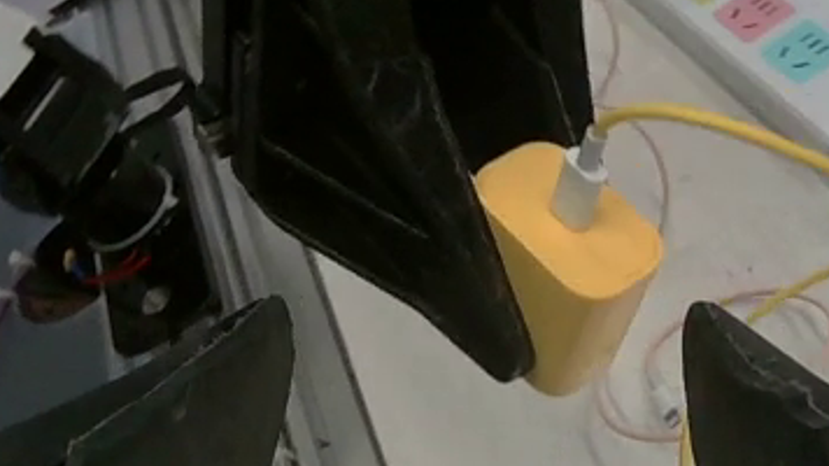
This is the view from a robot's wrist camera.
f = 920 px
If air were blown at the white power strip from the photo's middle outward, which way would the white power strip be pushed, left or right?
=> right
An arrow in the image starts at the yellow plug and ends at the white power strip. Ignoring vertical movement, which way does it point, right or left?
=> right
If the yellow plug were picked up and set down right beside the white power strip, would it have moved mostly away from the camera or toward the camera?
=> away from the camera
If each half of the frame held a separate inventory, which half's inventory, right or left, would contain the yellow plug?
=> right
